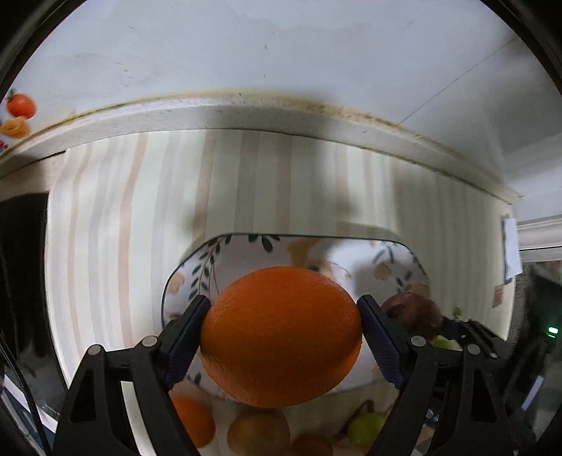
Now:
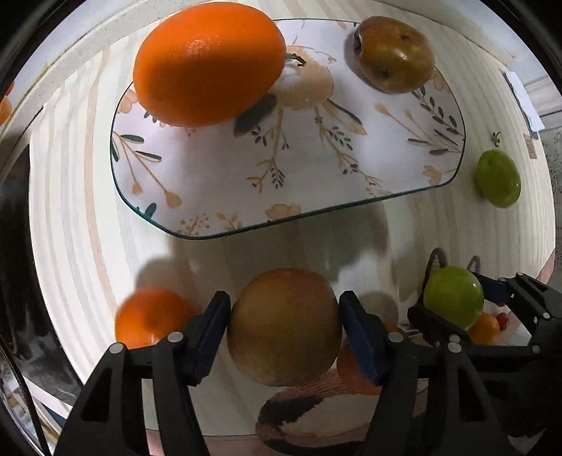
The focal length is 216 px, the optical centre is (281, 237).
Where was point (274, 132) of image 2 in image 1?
hidden
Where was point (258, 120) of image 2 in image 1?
hidden
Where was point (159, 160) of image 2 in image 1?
hidden
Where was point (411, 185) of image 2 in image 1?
[358, 382]
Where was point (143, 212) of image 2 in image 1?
[193, 380]
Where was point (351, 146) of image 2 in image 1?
hidden
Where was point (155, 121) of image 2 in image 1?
hidden
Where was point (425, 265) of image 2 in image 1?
[356, 408]
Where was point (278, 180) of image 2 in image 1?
hidden
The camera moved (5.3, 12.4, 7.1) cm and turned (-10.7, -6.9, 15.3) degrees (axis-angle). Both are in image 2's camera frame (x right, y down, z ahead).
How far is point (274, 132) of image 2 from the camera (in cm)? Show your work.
Same point in image 1: hidden, so can't triangulate
Estimated depth ≈ 13.0 cm
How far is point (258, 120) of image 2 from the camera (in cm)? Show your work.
Same point in image 1: hidden, so can't triangulate
Estimated depth ≈ 12.8 cm
